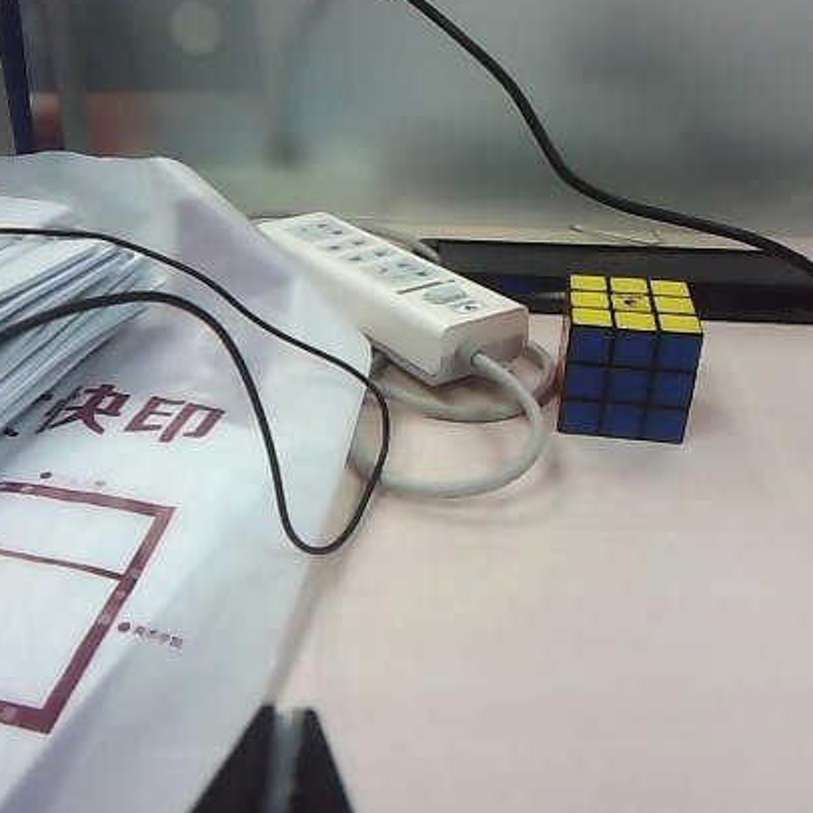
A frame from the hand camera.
Input: Which direction, right or left as seen in the image, should the coloured puzzle cube @ [629, 355] be nudged to get it closer to the white power strip?
Output: Left.
Input: To drag the coloured puzzle cube @ [629, 355] toward the middle of the image, which side of it do you hold, right or left?
Output: Left.
